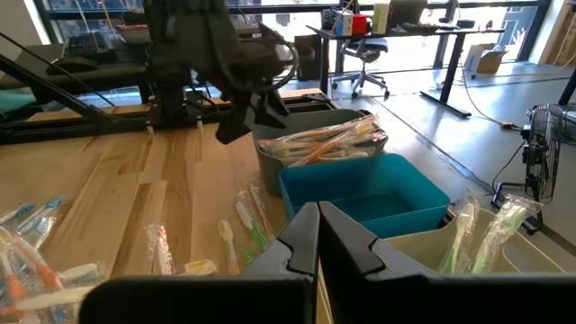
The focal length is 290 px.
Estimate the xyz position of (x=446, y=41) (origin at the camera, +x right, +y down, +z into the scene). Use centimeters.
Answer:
(195.8, -153.2, 370.4)

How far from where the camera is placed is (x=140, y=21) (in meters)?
1.037

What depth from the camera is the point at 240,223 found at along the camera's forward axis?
0.397 meters

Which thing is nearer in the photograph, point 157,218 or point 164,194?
point 157,218

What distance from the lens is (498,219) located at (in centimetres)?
27.1

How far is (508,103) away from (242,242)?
11.888 ft

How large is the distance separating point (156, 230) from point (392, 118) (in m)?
2.688

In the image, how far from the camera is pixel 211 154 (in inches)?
22.04

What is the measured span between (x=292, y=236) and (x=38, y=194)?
0.550 m

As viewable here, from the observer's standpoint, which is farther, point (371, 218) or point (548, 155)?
point (548, 155)

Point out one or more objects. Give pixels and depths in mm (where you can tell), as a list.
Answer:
- blue bin (301, 197)
- grey bin (271, 169): 417 mm

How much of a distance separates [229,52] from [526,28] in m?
5.383

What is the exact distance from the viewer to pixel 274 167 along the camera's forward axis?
0.411m

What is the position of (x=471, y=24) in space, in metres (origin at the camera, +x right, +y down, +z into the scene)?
(1.537, -1.186, 2.505)

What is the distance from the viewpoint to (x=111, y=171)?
51.0 cm

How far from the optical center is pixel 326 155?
0.462m

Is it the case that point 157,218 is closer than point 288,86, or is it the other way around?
point 157,218

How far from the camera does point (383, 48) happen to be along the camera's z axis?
10.061ft
